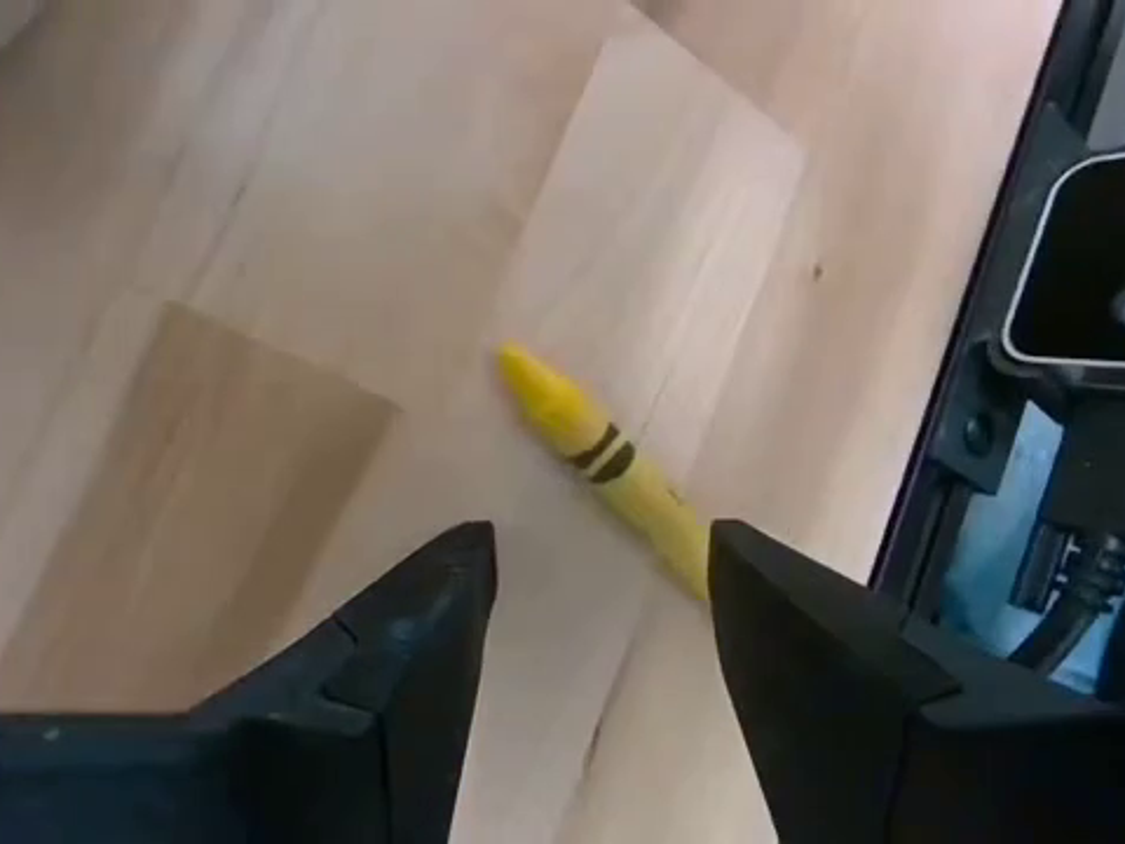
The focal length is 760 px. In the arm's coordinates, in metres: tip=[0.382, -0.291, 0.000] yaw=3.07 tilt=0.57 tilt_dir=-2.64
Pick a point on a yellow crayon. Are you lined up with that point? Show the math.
Yellow crayon: pixel (594, 446)
Where the gripper would land: (570, 549)
Error right in the image ≈ 0.002 m
Error up in the image ≈ 0.016 m
Image right, in the arm's axes = (cos(yaw), sin(yaw)) = (cos(3.07), sin(3.07)) = (-0.997, 0.072)
Image up, in the arm's axes = (-sin(yaw), cos(yaw)) = (-0.072, -0.997)
Move = error right × image right + error up × image up = 0.002 × (-0.997, 0.072) + 0.016 × (-0.072, -0.997) = (-0.003, -0.016) m
Target = tip + move = (0.382, -0.291) + (-0.003, -0.016) = (0.379, -0.307) m
Length of the move = √((-0.003)² + (-0.016)²) = 0.016 m
Lined up (within 0.02 m)? 0.016 < 0.02, so yes
